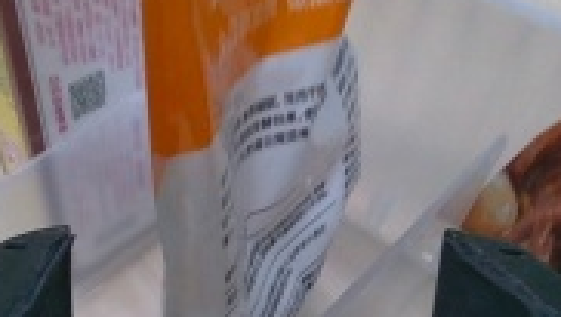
Q: Would you say the orange-and-white plastic pouch at (260, 100) or pixel (198, 103) is farther from the camera?
A: pixel (198, 103)
B: the orange-and-white plastic pouch at (260, 100)
A: B
Q: Between pixel (291, 290) and pixel (217, 216), which is further from where the shot was taken?
A: pixel (217, 216)
B: pixel (291, 290)
A: B
Q: Using depth, how far is pixel (198, 103) from the orange-and-white plastic pouch at (260, 100)?
A: 0.064 m
B: 0.032 m
A: B
Q: What's the z-distance of pixel (488, 152) from the camera?
A: 0.343 m
B: 0.184 m
A: B
Q: Depth reading at pixel (53, 170)?
A: 0.089 m
B: 0.023 m
C: 0.173 m
D: 0.045 m
A: C
Q: Find the real distance, not the image one, between pixel (429, 29) and pixel (291, 290).
A: 0.093 m
B: 0.133 m
A: A
Q: Using depth, how far is pixel (81, 263) from pixel (53, 170)?
A: 0.022 m
B: 0.043 m
C: 0.011 m
D: 0.083 m
A: B
Q: In the actual world, pixel (488, 152) is how far from pixel (217, 216)?
A: 0.053 m
B: 0.103 m
A: B
